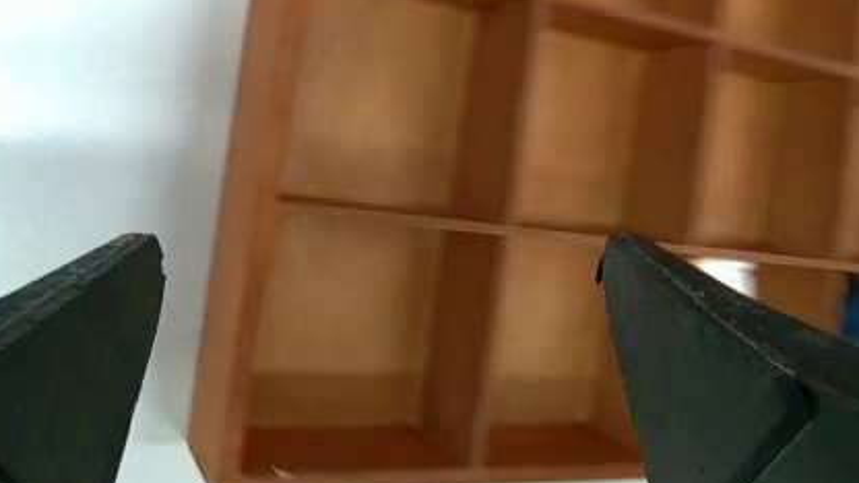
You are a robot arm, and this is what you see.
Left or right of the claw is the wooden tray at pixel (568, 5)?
right
